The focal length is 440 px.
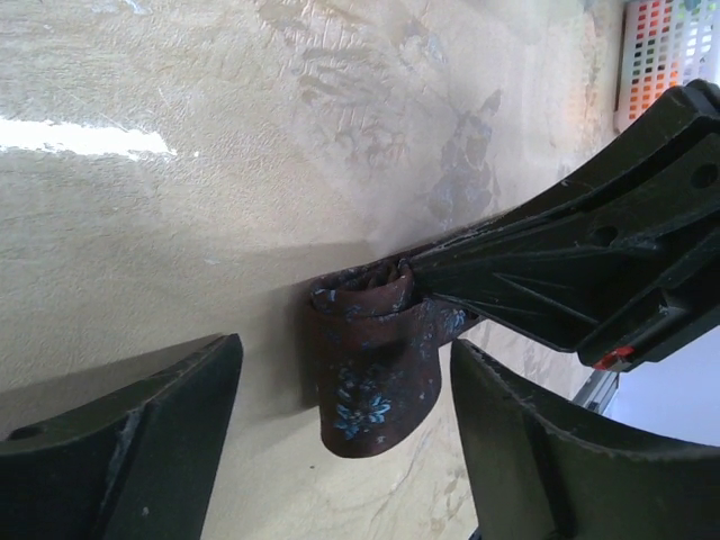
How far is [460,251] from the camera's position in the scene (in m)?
0.18

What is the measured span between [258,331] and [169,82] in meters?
0.09

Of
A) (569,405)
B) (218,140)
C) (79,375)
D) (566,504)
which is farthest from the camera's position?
(218,140)

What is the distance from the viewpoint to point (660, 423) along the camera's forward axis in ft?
2.56

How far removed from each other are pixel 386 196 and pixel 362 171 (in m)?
0.02

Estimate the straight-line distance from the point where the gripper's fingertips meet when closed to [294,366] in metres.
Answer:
0.04

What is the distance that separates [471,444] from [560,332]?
0.314ft

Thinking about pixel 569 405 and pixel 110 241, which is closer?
pixel 569 405

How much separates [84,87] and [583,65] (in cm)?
47.0

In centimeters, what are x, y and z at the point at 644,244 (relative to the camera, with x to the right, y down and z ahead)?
(9.4, -1.0, 14.8)

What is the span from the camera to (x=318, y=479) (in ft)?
0.65

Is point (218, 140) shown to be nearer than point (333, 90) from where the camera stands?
Yes

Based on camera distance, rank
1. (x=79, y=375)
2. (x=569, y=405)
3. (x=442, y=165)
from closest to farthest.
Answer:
(x=569, y=405) → (x=79, y=375) → (x=442, y=165)

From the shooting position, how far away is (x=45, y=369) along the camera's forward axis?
0.11m

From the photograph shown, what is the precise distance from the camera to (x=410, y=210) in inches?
9.02

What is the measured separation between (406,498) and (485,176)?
21.1 centimetres

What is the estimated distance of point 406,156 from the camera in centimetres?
22.1

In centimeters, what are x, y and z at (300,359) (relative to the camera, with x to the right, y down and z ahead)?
(-2.7, 3.5, 18.0)

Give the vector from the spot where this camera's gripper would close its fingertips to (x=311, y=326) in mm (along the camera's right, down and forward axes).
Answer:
(-13, -4, 16)

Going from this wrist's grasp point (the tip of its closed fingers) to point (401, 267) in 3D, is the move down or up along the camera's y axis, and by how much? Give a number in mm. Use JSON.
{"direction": "up", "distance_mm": 27}

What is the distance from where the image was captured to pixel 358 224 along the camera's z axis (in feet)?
0.65

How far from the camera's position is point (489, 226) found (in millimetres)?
184

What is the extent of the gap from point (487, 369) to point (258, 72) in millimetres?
121

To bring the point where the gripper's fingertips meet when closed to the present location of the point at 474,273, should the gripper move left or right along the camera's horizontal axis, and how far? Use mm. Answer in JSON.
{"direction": "right", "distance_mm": 52}

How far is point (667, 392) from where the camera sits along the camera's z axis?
769 mm

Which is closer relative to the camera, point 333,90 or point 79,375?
point 79,375

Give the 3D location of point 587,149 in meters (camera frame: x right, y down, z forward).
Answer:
(0.247, -0.140, 0.488)
